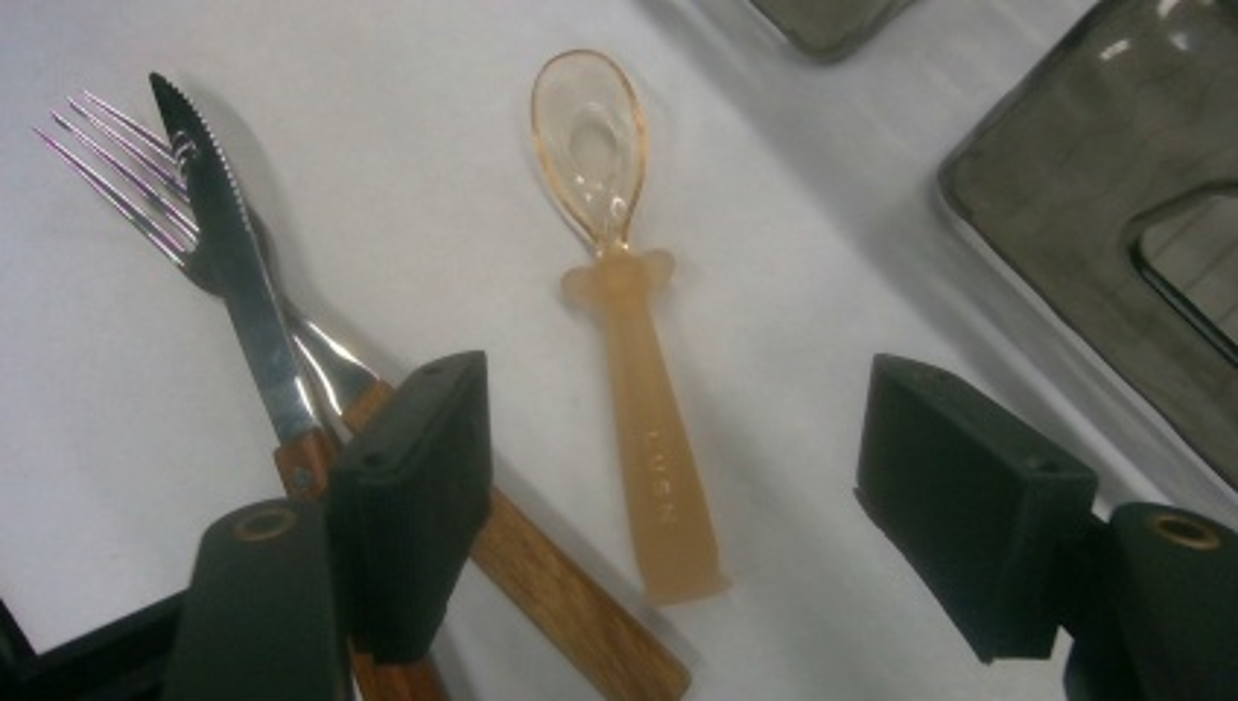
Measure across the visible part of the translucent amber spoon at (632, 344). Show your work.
Physical span ~ 14.2 cm
Edges: (573, 51), (685, 600)
Apparent span = sqrt((685 - 573)**2 + (600 - 51)**2) = 560 px
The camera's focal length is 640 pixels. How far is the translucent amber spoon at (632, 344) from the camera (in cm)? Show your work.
Distance from the camera = focal length * physical span / apparent span = 640 * 14.2 / 560 = 16.2 cm
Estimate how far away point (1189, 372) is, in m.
0.130
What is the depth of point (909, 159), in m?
0.162
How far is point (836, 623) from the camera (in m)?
0.145
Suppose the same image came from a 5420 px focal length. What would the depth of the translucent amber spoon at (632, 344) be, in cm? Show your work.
Distance from the camera = focal length * physical span / apparent span = 5420 * 14.2 / 560 = 137.4 cm
